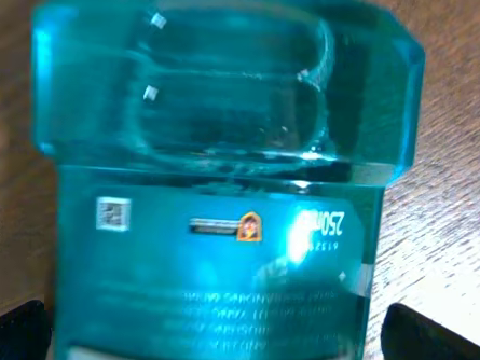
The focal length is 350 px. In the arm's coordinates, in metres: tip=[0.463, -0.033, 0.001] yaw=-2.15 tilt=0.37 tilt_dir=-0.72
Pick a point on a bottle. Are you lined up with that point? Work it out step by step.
Bottle: pixel (228, 107)
Going straight down, the gripper lands at: (212, 321)
Offset right in the picture: about 0.003 m
Offset up in the picture: about 0.054 m
Picture right, in the arm's axes = (cos(yaw), sin(yaw)) = (cos(-2.15), sin(-2.15)) = (-0.547, -0.837)
Picture up, in the arm's axes = (-sin(yaw), cos(yaw)) = (0.837, -0.547)
Move = offset right * picture right + offset up * picture up = 0.003 * (-0.547, -0.837) + 0.054 * (0.837, -0.547) = (0.044, -0.032) m
Target = tip + move = (0.463, -0.033) + (0.044, -0.032) = (0.507, -0.065) m
Length of the move = sqrt(0.044^2 + (-0.032)^2) = 0.054 m
Lined up (within 0.02 m)? 0.054 >= 0.02, so no
